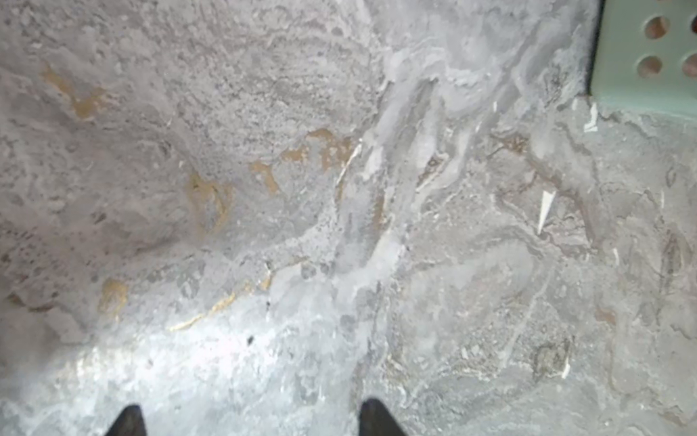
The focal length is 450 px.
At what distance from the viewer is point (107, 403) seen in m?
0.113

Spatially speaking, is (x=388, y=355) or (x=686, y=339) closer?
(x=388, y=355)

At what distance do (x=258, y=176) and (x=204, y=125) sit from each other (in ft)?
0.072

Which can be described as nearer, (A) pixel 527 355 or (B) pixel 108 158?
(B) pixel 108 158

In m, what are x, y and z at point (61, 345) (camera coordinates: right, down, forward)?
(-0.070, 0.029, 0.102)

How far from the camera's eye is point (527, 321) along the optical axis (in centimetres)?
24.2

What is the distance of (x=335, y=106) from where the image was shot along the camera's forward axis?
14.2cm

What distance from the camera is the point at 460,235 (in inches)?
7.73

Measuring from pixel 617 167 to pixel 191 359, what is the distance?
9.44 inches

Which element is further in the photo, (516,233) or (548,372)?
(548,372)

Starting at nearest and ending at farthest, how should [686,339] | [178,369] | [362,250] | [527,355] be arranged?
[178,369]
[362,250]
[527,355]
[686,339]

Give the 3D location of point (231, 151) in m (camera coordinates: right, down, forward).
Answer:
(-0.033, -0.017, 0.121)

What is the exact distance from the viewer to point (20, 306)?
9.4 centimetres

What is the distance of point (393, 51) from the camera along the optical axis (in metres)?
0.153

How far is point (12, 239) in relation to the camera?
9.0 centimetres

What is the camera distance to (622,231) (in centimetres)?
29.1

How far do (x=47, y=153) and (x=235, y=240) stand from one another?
0.055m

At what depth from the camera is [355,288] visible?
0.164m

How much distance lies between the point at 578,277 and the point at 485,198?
0.312 feet

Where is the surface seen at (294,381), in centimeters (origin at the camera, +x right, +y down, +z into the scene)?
(-1.9, 4.9, 15.4)

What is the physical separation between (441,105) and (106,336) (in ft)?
0.433

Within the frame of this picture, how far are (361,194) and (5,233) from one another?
105 millimetres

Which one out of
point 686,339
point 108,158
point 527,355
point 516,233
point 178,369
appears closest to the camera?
point 108,158
